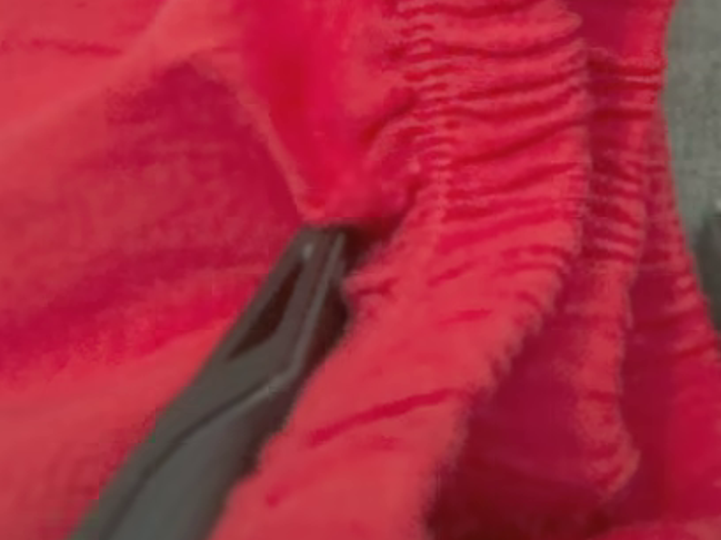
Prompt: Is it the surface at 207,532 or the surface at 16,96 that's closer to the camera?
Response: The surface at 207,532

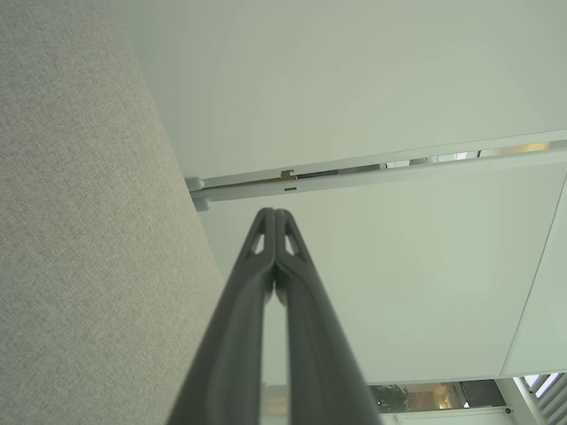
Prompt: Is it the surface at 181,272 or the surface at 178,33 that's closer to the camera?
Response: The surface at 181,272

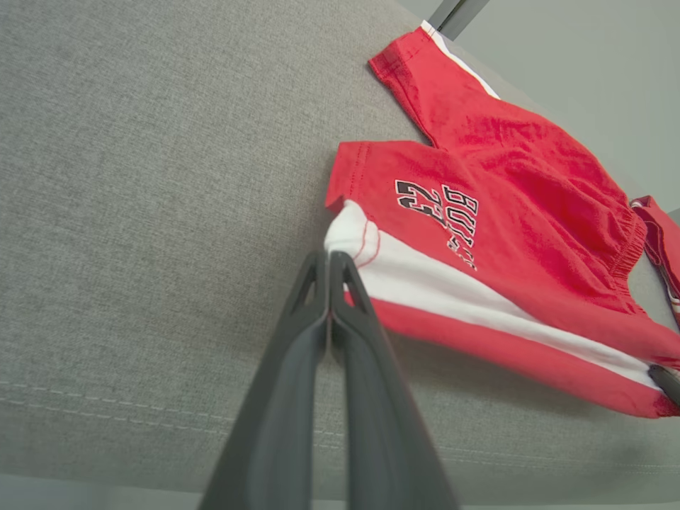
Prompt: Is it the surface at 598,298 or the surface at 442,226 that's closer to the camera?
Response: The surface at 442,226

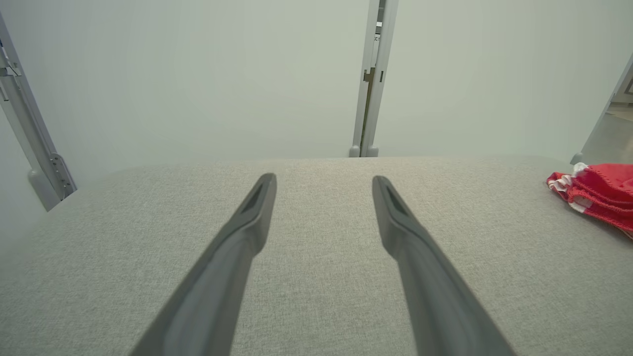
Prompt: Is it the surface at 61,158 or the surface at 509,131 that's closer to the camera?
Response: The surface at 61,158

